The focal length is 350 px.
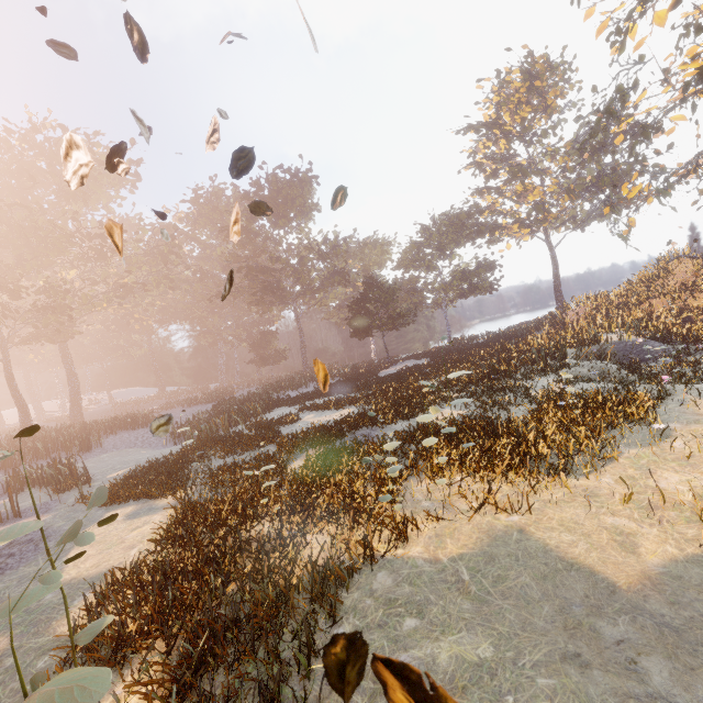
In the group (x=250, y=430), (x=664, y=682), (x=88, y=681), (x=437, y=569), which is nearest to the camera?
(x=88, y=681)

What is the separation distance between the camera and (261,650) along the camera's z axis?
13.5 ft

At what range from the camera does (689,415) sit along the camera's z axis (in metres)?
7.73

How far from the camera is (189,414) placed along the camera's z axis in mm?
35156

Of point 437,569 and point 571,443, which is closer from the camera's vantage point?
point 437,569

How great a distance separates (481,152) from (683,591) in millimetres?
54289

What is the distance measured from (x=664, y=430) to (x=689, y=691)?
5.21 m

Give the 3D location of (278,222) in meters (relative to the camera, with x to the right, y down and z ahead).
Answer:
(-8.96, -15.82, 43.09)

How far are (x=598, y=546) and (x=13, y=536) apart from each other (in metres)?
6.60

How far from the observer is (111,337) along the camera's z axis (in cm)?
6481

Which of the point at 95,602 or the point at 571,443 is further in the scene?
the point at 571,443

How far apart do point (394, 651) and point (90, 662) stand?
13.0ft

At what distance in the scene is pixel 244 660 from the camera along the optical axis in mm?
4043

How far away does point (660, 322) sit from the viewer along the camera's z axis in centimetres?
2255

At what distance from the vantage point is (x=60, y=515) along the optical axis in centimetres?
1104

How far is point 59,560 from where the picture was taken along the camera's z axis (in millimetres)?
7789

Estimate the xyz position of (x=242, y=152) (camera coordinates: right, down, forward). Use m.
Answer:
(-0.65, -1.19, 2.10)

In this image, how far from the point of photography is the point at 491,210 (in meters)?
44.8

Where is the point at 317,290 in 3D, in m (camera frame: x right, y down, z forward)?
(-4.25, -7.74, 44.62)

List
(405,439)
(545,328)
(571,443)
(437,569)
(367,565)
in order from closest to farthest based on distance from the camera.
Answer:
(437,569)
(367,565)
(571,443)
(405,439)
(545,328)

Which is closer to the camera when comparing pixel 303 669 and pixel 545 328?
pixel 303 669

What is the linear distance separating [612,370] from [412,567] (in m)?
14.1

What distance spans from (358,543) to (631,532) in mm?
3917
